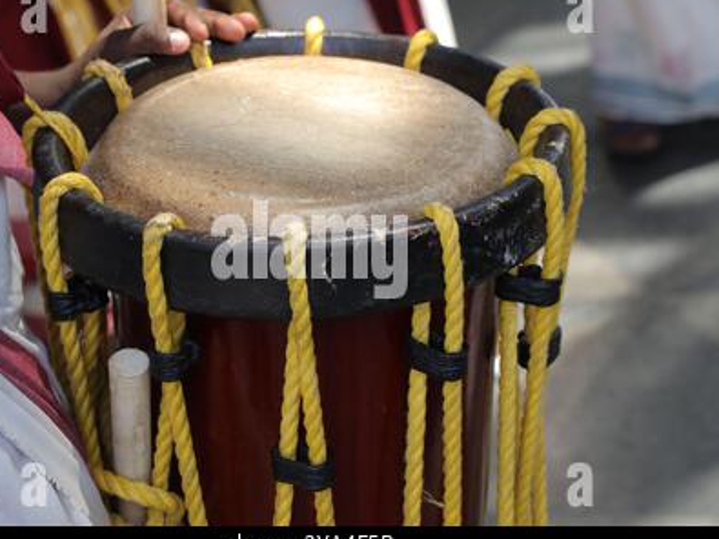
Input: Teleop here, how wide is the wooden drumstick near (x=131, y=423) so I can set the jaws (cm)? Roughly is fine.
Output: 2 cm
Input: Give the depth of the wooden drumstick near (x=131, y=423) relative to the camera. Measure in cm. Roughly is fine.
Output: 116 cm
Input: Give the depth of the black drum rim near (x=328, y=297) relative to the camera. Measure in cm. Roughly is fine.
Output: 109 cm
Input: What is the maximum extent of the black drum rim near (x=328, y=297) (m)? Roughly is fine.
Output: 0.29 m
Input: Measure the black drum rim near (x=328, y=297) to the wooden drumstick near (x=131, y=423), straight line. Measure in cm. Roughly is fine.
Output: 15 cm
